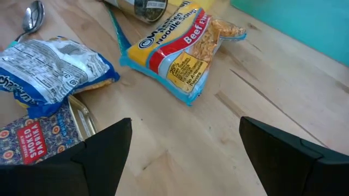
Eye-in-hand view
the blue-and-white packet located at 52,62 offset from gripper (L/R): left: 148 mm
gripper advance to level with the beef noodle packet located at 177,52: 108 mm
sideways alignment to the beef noodle packet located at 177,52: left: 6 mm
the blue-and-white packet located at 52,62 depth along approach from fingertips: 104 mm
Camera frame vertical offset sign from the gripper axis for the blue-and-white packet located at 52,62: up
